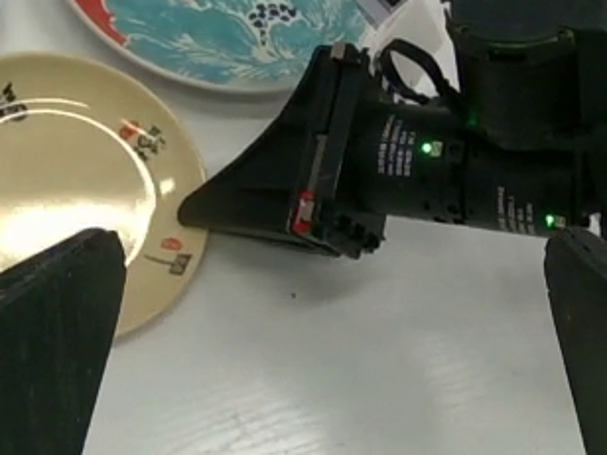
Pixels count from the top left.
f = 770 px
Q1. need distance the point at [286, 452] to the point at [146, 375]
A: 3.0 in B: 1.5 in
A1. A

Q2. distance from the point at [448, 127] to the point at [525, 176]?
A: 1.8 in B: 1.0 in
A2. A

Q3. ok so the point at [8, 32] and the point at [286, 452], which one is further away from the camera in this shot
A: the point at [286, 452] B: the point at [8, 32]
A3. B

